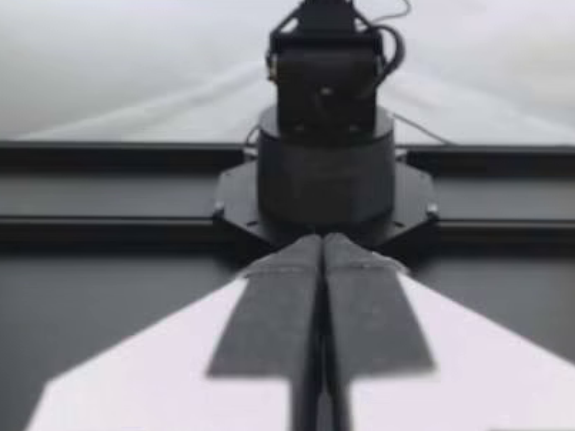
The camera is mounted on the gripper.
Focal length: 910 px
Which would the camera see as farther away: the point at [27, 116] or the point at [49, 193]? The point at [27, 116]
What distance separates the point at [153, 33] from the camera? (Unit: inches) No need to be exact. 41 inches
Is the gap between the camera and the point at [440, 50] smaller than 16 inches? No
At what distance from the camera does the point at [470, 126] appear? (Unit: inches) No need to be exact. 41 inches
Estimate depth: the point at [3, 74]. (Unit: inches) No need to be exact. 41 inches
Calculate the distance from the point at [527, 89] to the point at [3, 74]. (Unit: inches) No need to be exact. 23 inches
Could you tell me how far apart the point at [27, 116] and the point at [440, 50] really are? (Unit: inches) No need to be exact. 19 inches
How far away does the point at [527, 89] sit from the point where this was shot? (Unit: inches) No need to be exact. 40 inches
